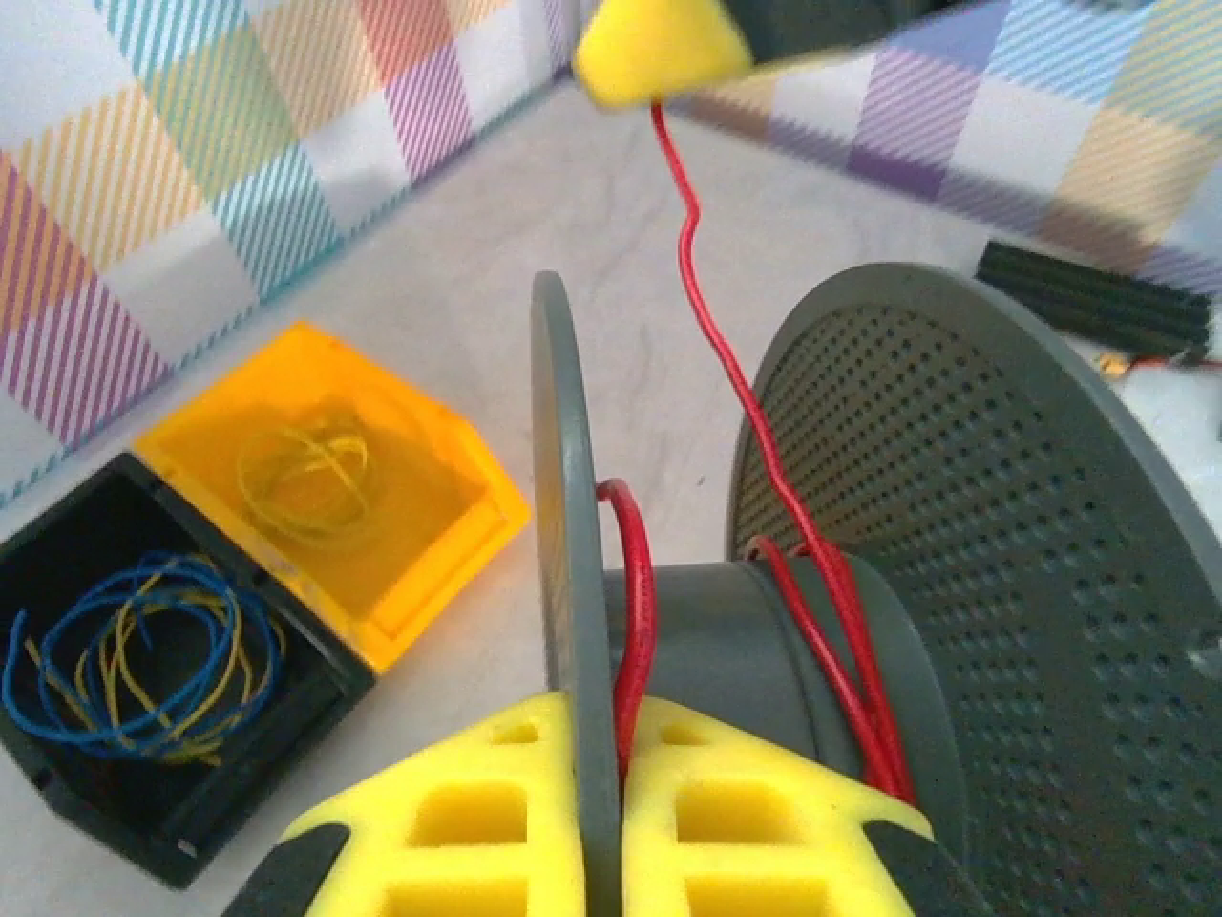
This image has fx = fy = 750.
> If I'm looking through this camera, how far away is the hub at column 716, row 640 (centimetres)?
~13.8 centimetres
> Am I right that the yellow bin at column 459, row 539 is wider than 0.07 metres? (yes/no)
Yes
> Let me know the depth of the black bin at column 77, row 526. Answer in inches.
~15.3 inches
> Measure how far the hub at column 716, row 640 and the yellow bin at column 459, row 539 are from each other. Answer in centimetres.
~28.7 centimetres
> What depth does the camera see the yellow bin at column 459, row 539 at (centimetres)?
~40.7 centimetres
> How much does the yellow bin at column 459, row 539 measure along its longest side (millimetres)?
~185 millimetres
